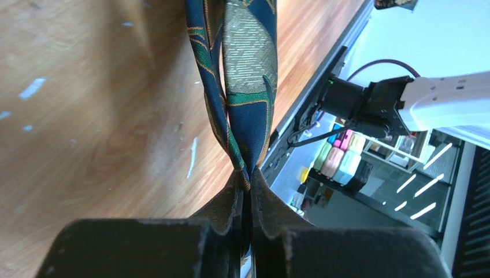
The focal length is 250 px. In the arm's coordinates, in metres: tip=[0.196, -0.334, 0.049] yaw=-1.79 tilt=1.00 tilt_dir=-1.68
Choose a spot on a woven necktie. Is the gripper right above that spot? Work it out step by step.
Woven necktie: at (235, 23)
Going straight down, the gripper lands at: (192, 141)
Error right in the image ≈ 0.009 m
Error up in the image ≈ 0.081 m
Image right, in the arm's axes = (cos(yaw), sin(yaw)) = (cos(-1.79), sin(-1.79)) = (-0.217, -0.976)
Image up, in the arm's axes = (-sin(yaw), cos(yaw)) = (0.976, -0.217)
Move = error right × image right + error up × image up = 0.009 × (-0.217, -0.976) + 0.081 × (0.976, -0.217) = (0.077, -0.026) m
Target = tip + move = (0.196, -0.334) + (0.077, -0.026) = (0.273, -0.360) m
Distance to move = √(0.077² + (-0.026)²) = 0.081 m
Lined up (within 0.02 m)? 0.081 ≥ 0.02, so no
